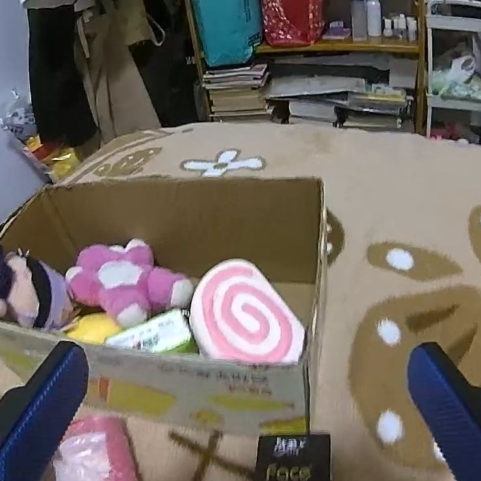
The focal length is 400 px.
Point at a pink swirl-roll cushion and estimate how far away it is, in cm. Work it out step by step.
Pixel: (246, 315)
Edge pixels: (189, 312), (293, 312)
Span in the image = 293 - 189 = 104 px
Physical span ≈ 5.9 cm
Depth = focal length · physical span / span in the image = 400 · 5.9 / 104 = 22.7 cm
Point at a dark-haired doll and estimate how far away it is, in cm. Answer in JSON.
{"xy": [21, 286], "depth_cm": 24.7}
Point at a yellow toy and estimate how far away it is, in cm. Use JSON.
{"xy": [93, 326], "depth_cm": 27.6}
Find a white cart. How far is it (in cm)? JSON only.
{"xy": [458, 68], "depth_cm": 96.7}
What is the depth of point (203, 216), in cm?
31.2
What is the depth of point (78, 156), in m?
1.209
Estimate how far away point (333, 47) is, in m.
1.055
